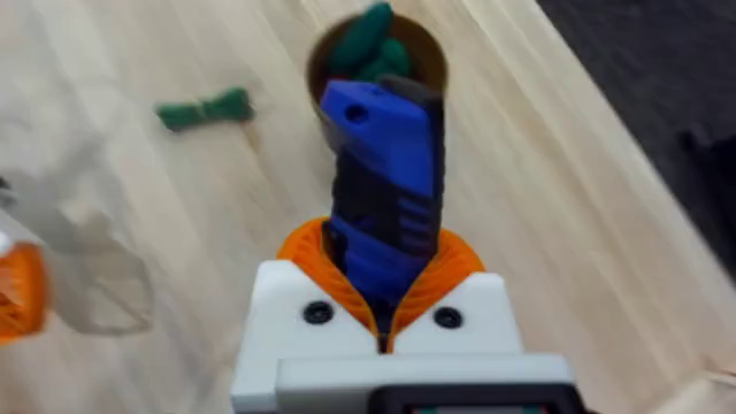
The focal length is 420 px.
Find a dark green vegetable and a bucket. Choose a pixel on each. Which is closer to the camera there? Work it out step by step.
Dark green vegetable: pixel (206, 112), depth ≈ 46.4 cm
Bucket: pixel (374, 46), depth ≈ 41.8 cm
Comparison: 41.8 < 46.4
Closer: bucket
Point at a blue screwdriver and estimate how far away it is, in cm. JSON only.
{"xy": [385, 173], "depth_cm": 14.8}
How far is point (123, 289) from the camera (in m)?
0.429
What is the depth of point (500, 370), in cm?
10.1
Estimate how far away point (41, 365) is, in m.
0.406
